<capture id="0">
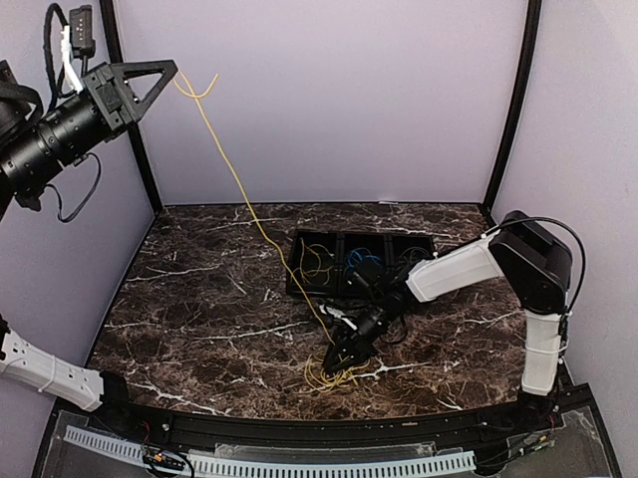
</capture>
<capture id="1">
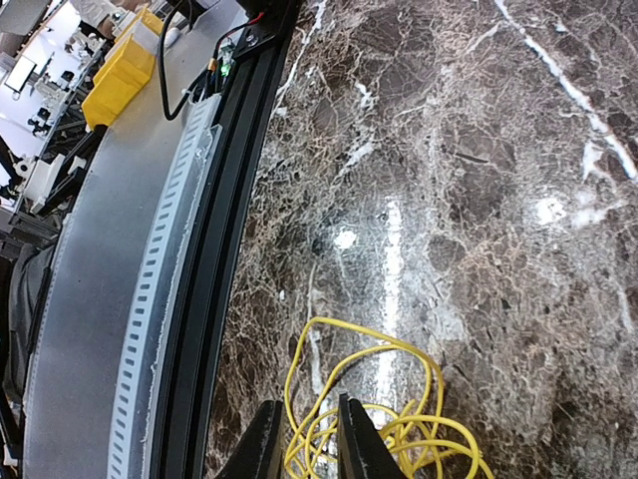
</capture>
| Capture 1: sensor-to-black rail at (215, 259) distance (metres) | 0.227 |
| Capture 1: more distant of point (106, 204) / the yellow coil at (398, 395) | point (106, 204) |
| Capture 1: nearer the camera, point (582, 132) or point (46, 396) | point (582, 132) |
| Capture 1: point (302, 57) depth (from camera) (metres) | 0.267 |
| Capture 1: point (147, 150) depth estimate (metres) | 0.386 |
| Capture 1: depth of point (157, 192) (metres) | 0.318 |
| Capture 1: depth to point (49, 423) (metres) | 0.320 |
